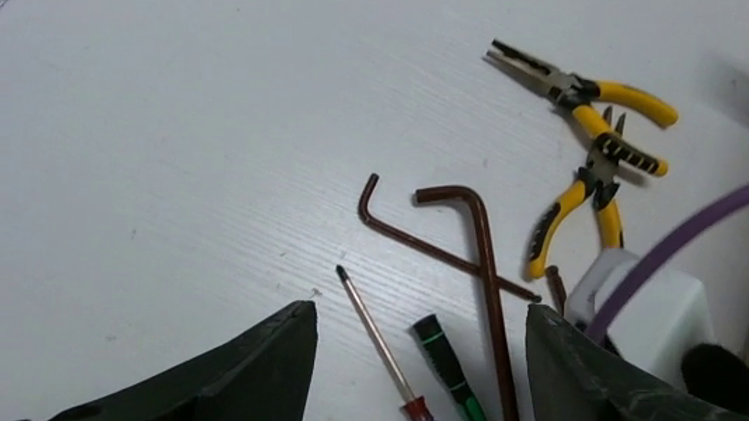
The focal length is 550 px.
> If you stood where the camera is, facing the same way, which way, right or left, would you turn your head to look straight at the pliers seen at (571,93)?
right
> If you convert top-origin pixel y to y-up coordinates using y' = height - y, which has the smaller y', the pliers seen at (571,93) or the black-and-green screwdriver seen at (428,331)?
the black-and-green screwdriver
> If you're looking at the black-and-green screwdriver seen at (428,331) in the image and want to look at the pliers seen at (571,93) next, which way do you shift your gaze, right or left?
right
